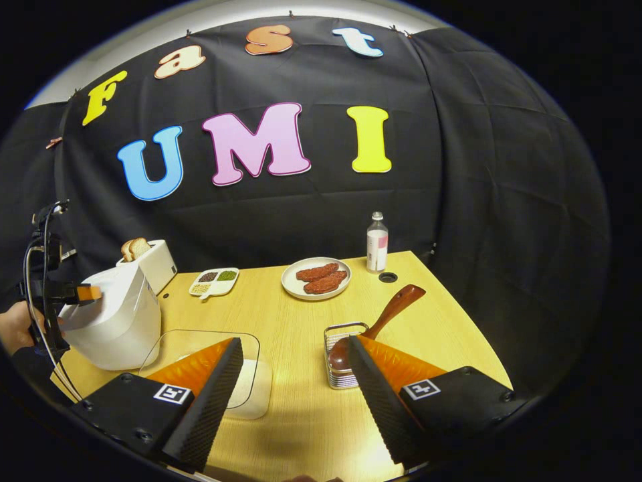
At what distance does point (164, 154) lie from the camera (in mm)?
581

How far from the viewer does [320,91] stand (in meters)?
0.623

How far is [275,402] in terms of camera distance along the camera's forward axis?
0.254m

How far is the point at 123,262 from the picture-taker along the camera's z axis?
1.633 feet

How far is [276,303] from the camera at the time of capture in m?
0.539

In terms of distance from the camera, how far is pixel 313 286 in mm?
581

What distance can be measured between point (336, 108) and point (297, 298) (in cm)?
75.2

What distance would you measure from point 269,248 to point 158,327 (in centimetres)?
53.2

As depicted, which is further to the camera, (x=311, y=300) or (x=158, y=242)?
(x=158, y=242)

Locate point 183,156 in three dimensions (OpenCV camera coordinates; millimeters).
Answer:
(-483, -356, 608)

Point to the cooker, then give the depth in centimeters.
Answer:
[121, 321], 23.0 centimeters

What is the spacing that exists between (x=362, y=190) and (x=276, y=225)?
1.205 feet

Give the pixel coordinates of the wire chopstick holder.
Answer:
[342, 381]

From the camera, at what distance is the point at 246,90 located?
1.839 ft

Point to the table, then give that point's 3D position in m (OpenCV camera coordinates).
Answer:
[291, 314], at (-0.067, 0.203, 0.491)

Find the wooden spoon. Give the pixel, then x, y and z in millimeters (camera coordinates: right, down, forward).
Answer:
(382, 321), at (86, 122, 266)

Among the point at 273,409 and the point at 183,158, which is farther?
the point at 183,158

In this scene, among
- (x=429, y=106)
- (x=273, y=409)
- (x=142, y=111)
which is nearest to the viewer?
(x=273, y=409)

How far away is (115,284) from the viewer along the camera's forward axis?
0.304 metres

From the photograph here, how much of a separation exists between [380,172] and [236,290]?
28.30 inches

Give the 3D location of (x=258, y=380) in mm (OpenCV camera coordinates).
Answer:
(-94, 260, 273)
